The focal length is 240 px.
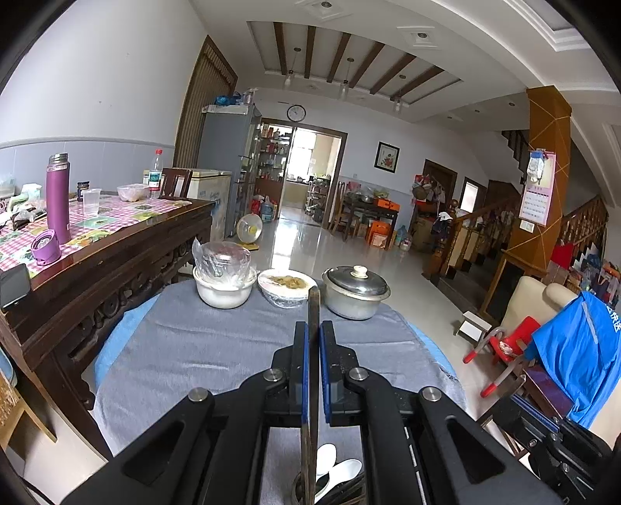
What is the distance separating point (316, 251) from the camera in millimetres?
3319

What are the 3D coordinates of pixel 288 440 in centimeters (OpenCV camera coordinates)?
(-3.6, 28.3, 31.3)

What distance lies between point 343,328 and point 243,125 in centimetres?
288.0

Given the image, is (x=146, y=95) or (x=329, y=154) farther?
(x=329, y=154)

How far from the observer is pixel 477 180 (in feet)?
15.267

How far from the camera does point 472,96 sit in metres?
2.030

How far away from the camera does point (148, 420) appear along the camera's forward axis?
260 millimetres

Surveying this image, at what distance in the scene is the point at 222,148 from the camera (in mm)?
2646

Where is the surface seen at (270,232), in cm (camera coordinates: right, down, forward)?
(-63.1, -53.6, 374.5)

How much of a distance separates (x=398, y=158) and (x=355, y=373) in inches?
210.75

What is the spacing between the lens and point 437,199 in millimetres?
4840

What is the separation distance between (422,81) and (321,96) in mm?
2301

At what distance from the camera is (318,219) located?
521.0 centimetres

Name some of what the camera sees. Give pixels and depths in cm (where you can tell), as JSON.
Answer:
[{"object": "thin dark chopstick", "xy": [313, 311], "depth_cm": 12.2}, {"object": "lidded metal pot", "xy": [355, 291], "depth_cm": 66.8}, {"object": "plastic-wrapped container", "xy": [228, 262], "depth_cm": 58.0}, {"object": "utensil holder", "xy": [299, 491]}, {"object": "dark wooden sideboard", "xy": [97, 264]}]

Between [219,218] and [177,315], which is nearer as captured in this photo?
[177,315]

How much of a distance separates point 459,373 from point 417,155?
15.245ft

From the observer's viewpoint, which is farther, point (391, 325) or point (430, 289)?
point (430, 289)

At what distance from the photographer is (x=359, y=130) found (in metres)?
4.264
